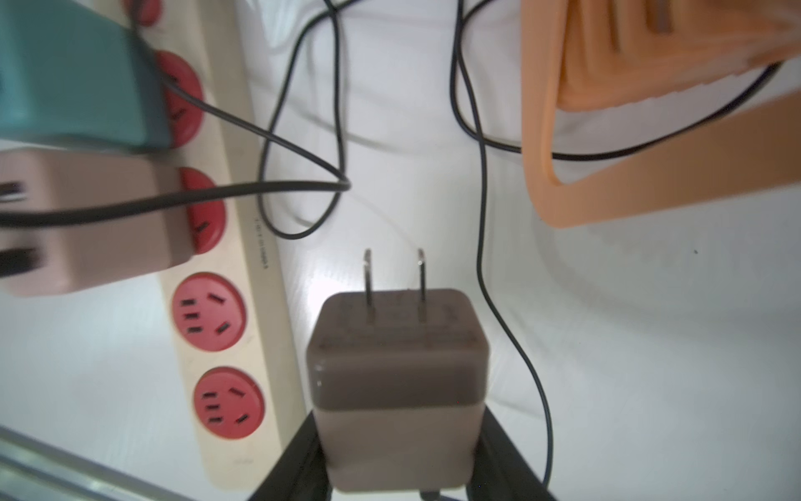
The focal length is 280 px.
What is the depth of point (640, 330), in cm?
15.5
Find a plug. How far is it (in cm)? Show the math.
Position in the image: (399, 348)
Endpoints: (308, 370), (487, 370)
Size in pixels = 487 - 308 = 179 px
Physical size ≈ 3.9 cm
Distance from the camera = focal length * physical size / size in pixels = 280 * 3.9 / 179 = 6.1 cm
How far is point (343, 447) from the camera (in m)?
0.068
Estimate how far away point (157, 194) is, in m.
0.110
